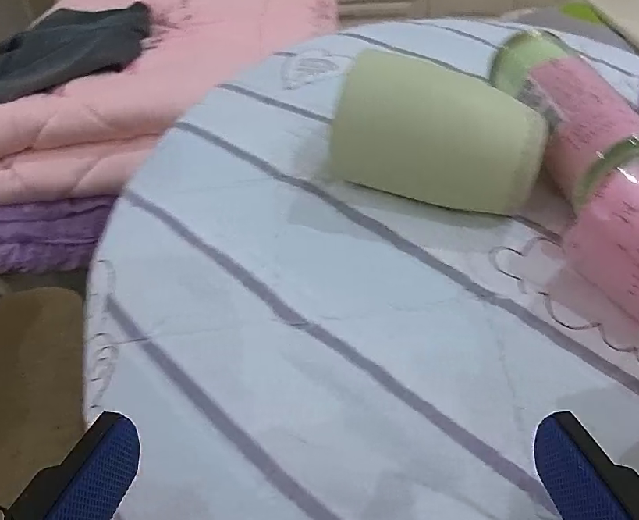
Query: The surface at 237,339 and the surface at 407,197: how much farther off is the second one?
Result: by 4.1 cm
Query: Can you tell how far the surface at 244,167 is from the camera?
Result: It's 30.1 cm away.
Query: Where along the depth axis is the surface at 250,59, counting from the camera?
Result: Approximately 81.7 cm.
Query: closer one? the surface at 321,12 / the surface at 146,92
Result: The surface at 146,92, it seems.
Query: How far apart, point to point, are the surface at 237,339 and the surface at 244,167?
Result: My estimate is 12.8 cm.
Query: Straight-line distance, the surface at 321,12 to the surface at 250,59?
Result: Roughly 38.6 cm in a straight line.
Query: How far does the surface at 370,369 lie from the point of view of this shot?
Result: Roughly 19.9 cm from the viewpoint.
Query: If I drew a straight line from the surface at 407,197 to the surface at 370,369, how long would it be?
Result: Roughly 10.2 cm in a straight line.
